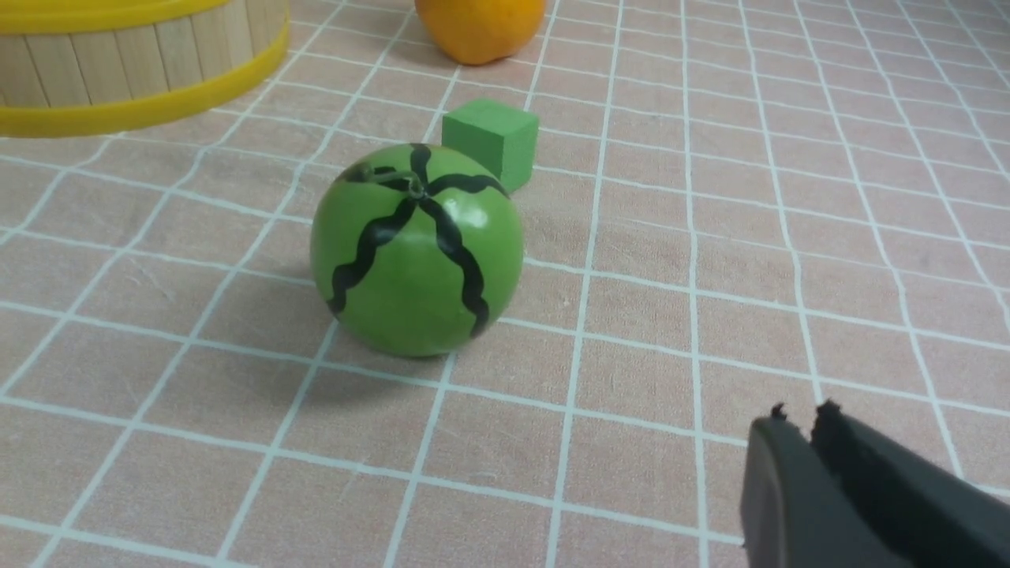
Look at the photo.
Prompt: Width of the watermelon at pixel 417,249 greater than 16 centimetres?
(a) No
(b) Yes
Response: (a)

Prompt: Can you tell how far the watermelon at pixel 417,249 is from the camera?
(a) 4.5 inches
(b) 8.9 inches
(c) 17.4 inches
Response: (b)

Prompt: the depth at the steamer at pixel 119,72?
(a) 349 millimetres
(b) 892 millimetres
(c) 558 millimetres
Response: (a)

